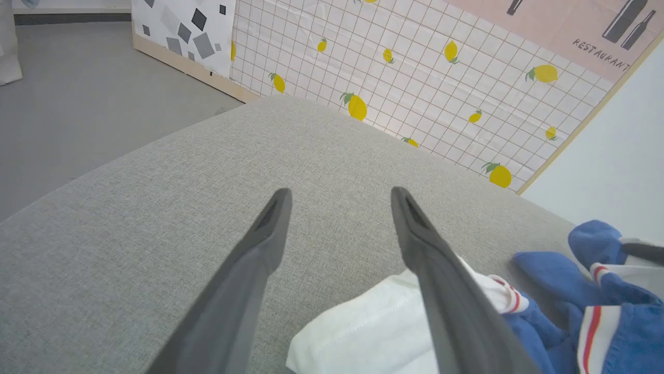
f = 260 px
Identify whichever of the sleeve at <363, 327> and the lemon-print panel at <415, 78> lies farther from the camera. The lemon-print panel.
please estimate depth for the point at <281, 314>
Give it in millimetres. 168 millimetres.
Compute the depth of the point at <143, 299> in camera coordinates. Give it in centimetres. 15.4 centimetres.
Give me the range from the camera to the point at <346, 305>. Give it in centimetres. 15.0 centimetres.
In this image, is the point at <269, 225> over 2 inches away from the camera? Yes.
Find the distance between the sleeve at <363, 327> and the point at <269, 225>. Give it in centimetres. 9.4 centimetres.
